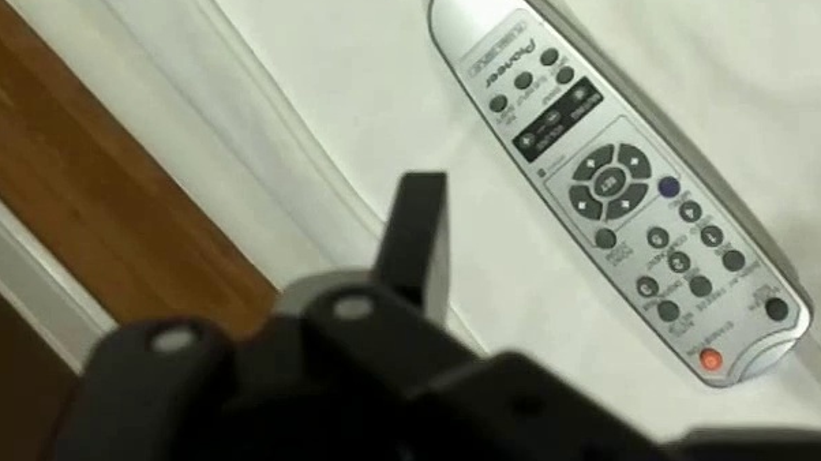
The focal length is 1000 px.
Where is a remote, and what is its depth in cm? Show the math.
Location: (652, 214)
Edge pixels: (557, 215), (666, 122)
Apparent size = √((666 − 557)² + (215 − 122)²) = 143 px
Physical size ≈ 4.8 cm
Distance = focal length × physical size ÷ apparent size = 1000 × 4.8 ÷ 143 = 33.6 cm
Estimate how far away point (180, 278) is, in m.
1.577
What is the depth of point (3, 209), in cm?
156.3
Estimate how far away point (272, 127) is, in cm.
38.2
